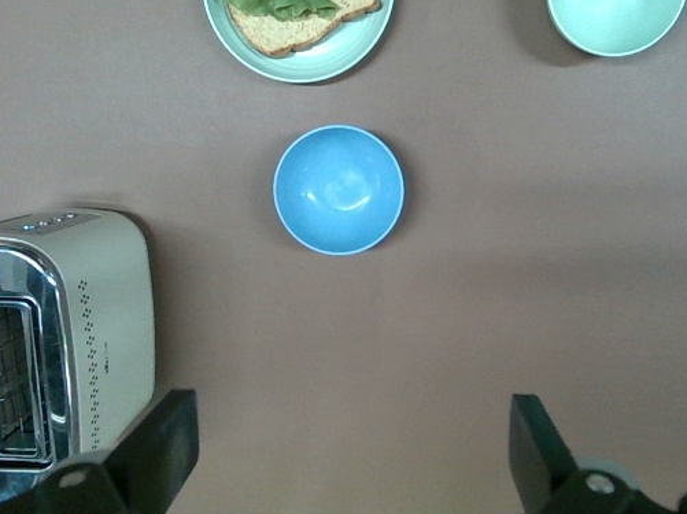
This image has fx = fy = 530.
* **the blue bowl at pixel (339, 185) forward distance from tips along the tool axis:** 43.8 cm
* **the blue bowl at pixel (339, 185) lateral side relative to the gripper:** Left
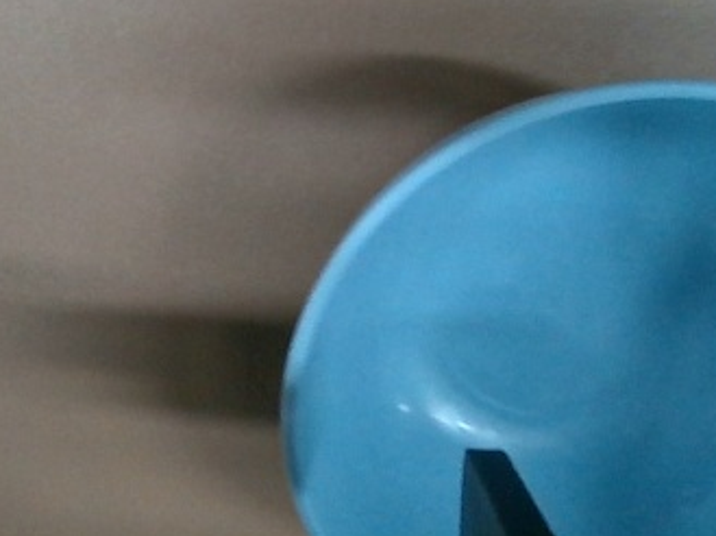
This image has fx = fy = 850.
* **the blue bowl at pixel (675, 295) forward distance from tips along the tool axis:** 4.3 cm
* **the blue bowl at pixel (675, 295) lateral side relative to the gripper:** Right
